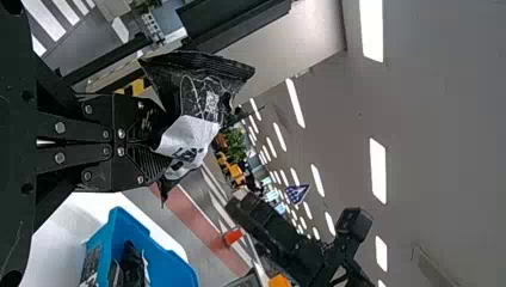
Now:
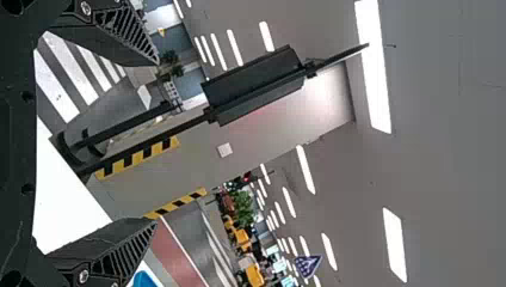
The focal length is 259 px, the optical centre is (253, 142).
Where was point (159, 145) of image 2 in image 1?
[140, 82]
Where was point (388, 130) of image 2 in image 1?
[380, 59]
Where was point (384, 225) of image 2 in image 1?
[370, 154]
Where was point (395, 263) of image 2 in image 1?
[377, 188]
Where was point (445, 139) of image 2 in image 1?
[437, 65]
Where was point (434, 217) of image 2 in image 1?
[418, 144]
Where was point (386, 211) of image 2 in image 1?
[372, 140]
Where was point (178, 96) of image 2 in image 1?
[159, 30]
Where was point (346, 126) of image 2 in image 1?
[337, 56]
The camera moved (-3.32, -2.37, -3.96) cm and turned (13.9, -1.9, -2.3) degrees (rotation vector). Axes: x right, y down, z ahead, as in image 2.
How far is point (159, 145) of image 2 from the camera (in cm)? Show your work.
Match in image 1: (140, 82)
Lens distortion: small
Corrected for the turn = (140, 82) rotated by (-13.9, 1.9, 2.3) degrees = (154, 142)
Shift in x = 154 − 159 = -5 px, too small to triangulate
Estimated depth ≈ 240.5 cm
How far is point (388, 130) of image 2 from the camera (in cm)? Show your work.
Match in image 1: (380, 59)
Lens distortion: small
Corrected for the turn = (380, 59) rotated by (-13.9, 1.9, 2.3) degrees = (387, 129)
Shift in x = 387 − 388 = -1 px, too small to triangulate
Estimated depth ≈ 252.5 cm
